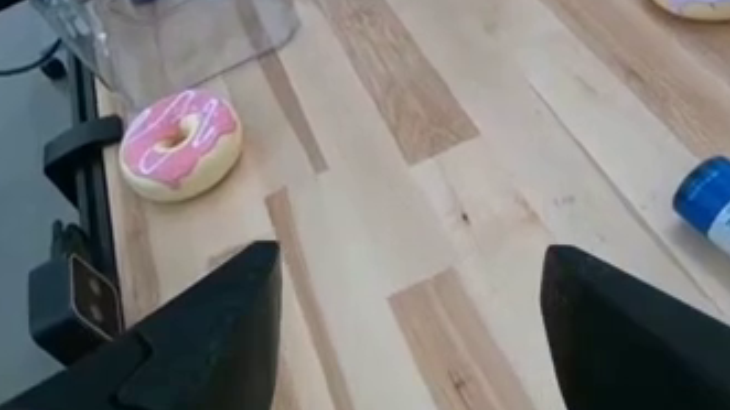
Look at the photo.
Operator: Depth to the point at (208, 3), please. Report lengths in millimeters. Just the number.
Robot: 475
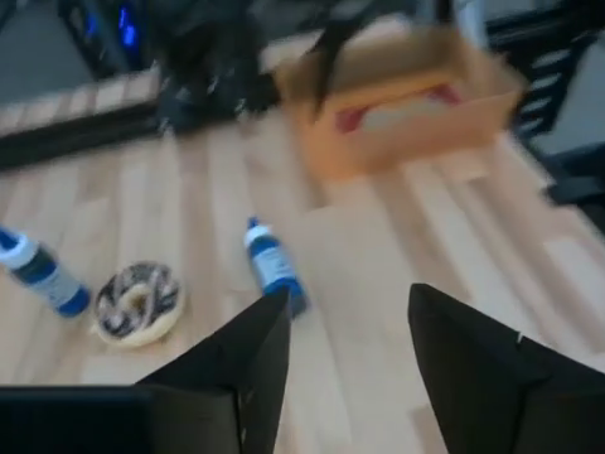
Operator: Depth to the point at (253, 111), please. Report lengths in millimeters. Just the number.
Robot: 593
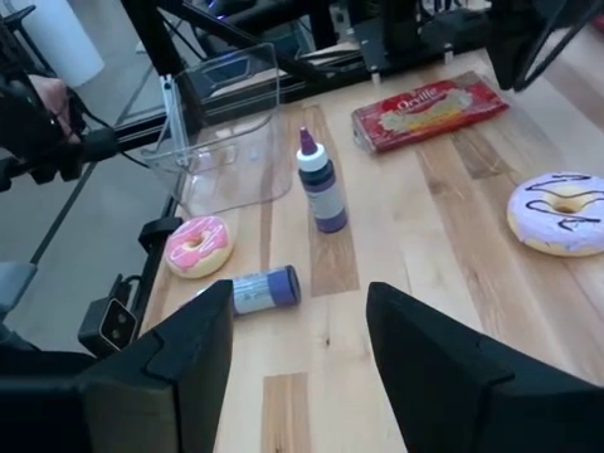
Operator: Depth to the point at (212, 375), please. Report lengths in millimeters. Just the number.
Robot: 78
